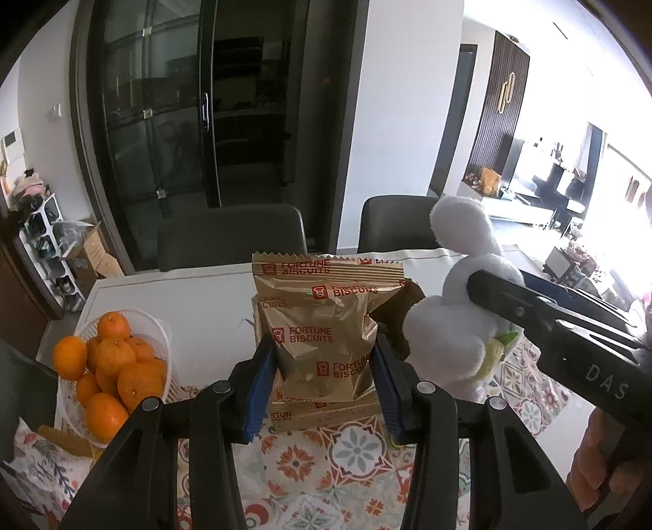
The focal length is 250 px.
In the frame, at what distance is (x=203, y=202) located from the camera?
133.4cm

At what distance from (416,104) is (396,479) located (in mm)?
1554

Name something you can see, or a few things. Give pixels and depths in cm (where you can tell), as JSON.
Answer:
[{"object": "folded patterned cloth", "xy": [37, 473]}, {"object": "patterned tablecloth", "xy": [351, 461], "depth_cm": 29.2}]

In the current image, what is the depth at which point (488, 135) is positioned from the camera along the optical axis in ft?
6.54

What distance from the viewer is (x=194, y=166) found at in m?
1.17

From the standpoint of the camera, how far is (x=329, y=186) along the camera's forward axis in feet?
4.92

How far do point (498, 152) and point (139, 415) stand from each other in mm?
3373

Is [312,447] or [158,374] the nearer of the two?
[158,374]

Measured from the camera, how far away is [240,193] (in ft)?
7.71

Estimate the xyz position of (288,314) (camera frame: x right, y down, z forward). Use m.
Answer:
(-0.014, 0.015, 0.104)

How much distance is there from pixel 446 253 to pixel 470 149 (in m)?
2.34

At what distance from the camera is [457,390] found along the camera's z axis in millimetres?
118

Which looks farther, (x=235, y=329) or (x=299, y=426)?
(x=235, y=329)

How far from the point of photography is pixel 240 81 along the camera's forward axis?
160.4cm

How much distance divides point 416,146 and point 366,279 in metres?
1.50

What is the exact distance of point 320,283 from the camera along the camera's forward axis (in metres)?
0.10

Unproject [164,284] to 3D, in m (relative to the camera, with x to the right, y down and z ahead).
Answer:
(-0.372, 0.017, 0.504)

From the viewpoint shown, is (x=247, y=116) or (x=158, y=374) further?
(x=247, y=116)
